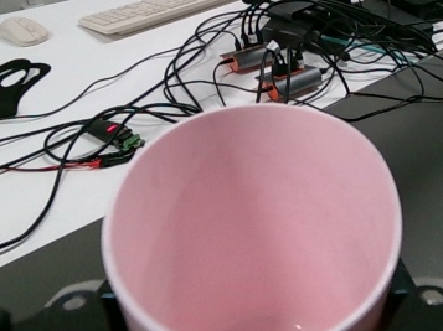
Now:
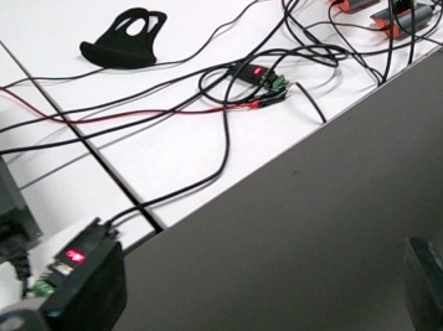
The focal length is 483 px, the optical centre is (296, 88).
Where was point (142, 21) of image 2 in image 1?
[22, 73]
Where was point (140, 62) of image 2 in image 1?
out of view
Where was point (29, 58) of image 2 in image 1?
out of view
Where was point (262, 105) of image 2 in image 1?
[104, 166]
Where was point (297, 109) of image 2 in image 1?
hidden
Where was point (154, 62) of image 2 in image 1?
[13, 115]
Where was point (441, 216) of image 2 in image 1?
hidden
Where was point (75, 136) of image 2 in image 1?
out of view
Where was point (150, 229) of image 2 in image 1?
out of view
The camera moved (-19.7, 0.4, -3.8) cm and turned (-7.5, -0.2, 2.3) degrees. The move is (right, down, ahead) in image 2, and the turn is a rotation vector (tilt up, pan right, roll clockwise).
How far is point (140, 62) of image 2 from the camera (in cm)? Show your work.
In image 1: out of view, so can't triangulate
Estimated depth ≈ 74.3 cm
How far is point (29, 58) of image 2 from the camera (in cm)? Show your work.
In image 1: out of view, so can't triangulate
Estimated depth ≈ 75.7 cm
